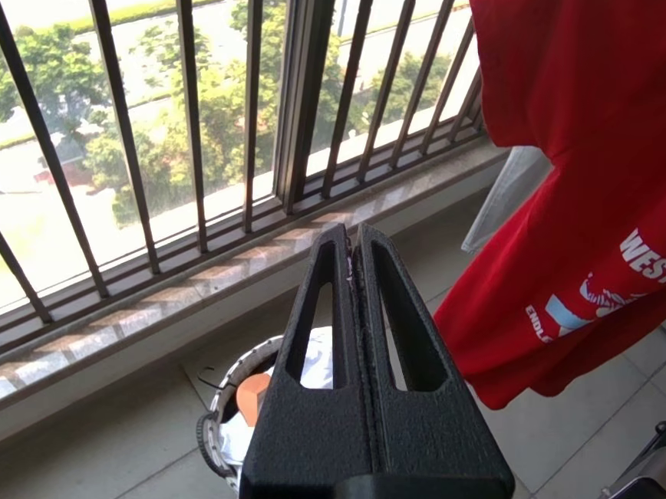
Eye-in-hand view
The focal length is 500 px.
what's the gap in depth from the spot at pixel (192, 73) to the spot at pixel (143, 244)
(Unit: cm)
22.5 cm behind.
Can you see whether the spot at pixel (133, 218) or the spot at pixel (447, 81) is farther from the camera?
The spot at pixel (447, 81), by depth.
The spot at pixel (143, 244) is how far from the spot at pixel (234, 446)? (Unit: cm)
It's about 49.9 cm.
Please tell me the depth of the spot at pixel (80, 320) as seen from the camera. (Unit: cm)
It's about 110.7 cm away.
What's the distance to the spot at pixel (64, 18) from the camera position? (Unit: cm)
I'd say 72.6 cm.
Can you estimate how far the spot at pixel (447, 81) is from the spot at pixel (192, 73)? (Unit: cm)
78.1 cm
Is distance camera to the spot at pixel (234, 446) smaller than 140 cm?
yes
